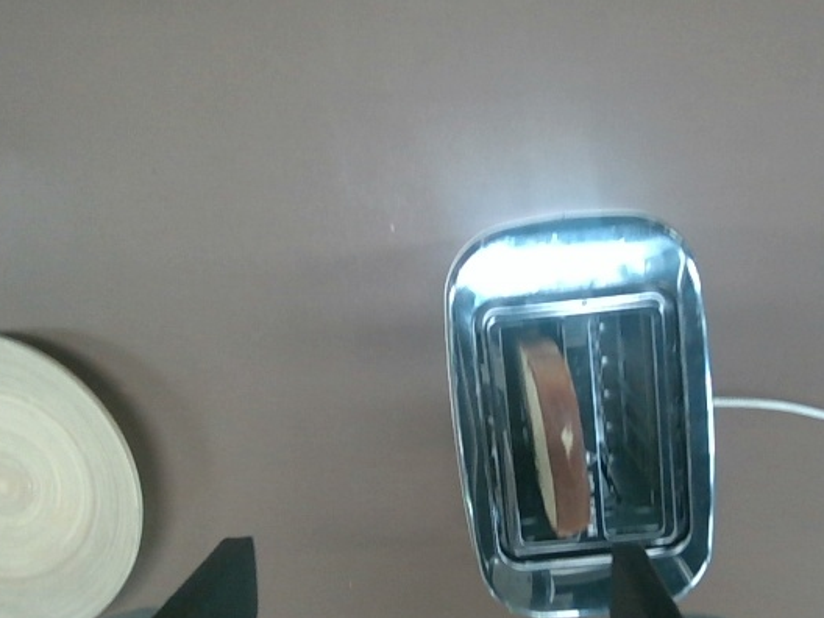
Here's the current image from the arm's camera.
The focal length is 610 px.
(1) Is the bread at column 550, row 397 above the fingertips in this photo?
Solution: Yes
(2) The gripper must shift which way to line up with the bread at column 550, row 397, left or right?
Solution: Right
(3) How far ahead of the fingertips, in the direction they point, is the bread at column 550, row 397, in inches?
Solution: Around 5.9in
